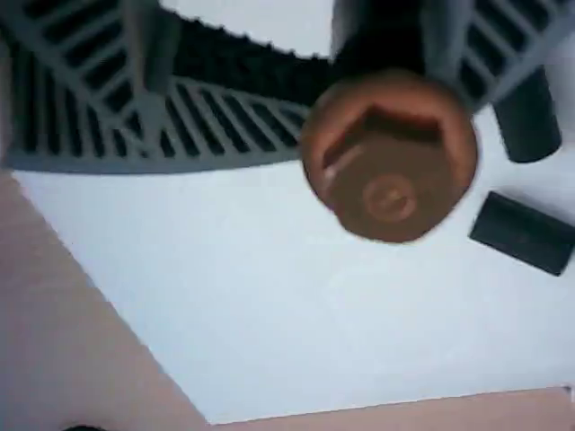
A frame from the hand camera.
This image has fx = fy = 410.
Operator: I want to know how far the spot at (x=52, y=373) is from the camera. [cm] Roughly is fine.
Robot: It's 20 cm away.
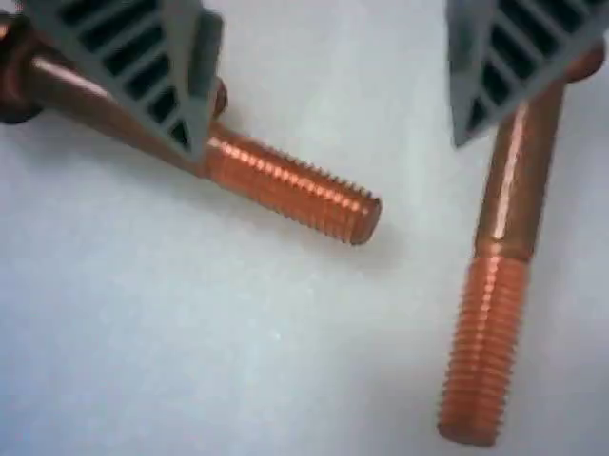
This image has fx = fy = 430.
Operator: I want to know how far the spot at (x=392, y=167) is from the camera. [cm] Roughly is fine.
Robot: It's 15 cm away.
